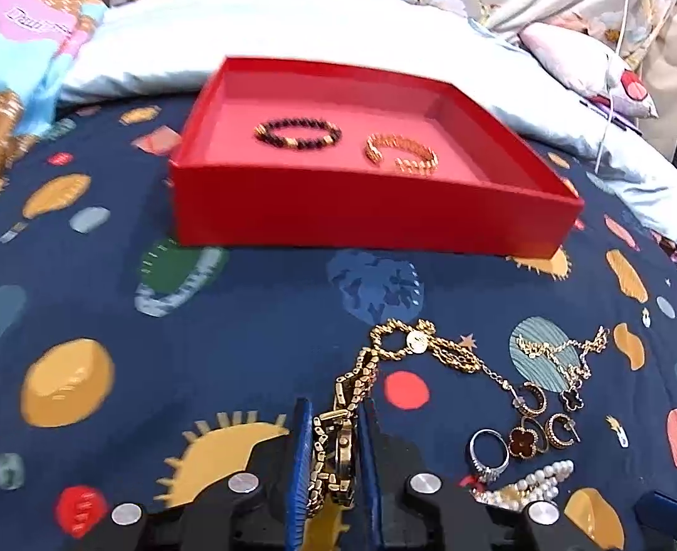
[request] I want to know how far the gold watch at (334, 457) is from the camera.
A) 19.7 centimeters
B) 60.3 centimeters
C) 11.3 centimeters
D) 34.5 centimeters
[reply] C)
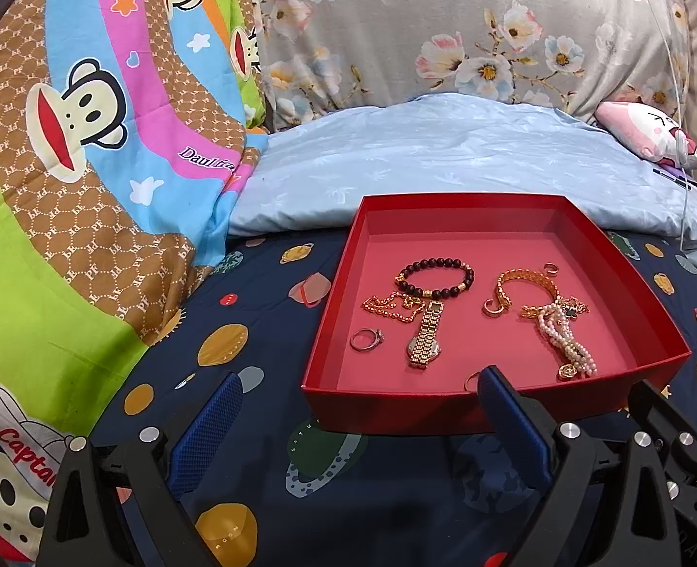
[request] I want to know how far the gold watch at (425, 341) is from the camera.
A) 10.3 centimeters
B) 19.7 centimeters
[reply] B)
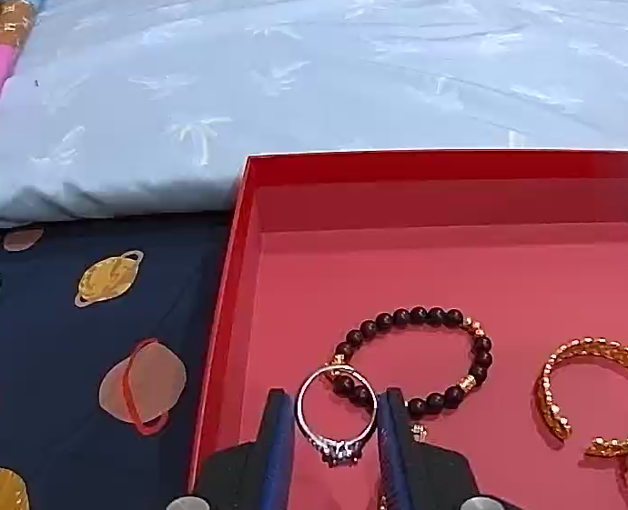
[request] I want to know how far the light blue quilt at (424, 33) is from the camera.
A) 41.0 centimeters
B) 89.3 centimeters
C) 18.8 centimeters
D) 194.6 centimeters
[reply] A)
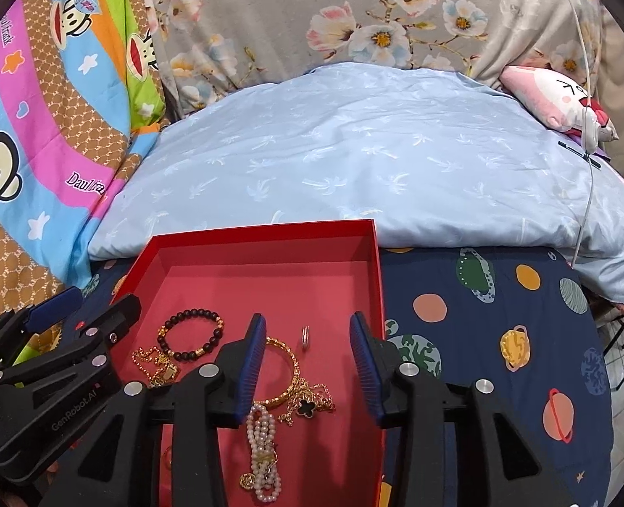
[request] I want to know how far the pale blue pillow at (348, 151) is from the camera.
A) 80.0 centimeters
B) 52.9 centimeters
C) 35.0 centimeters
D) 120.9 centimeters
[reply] C)
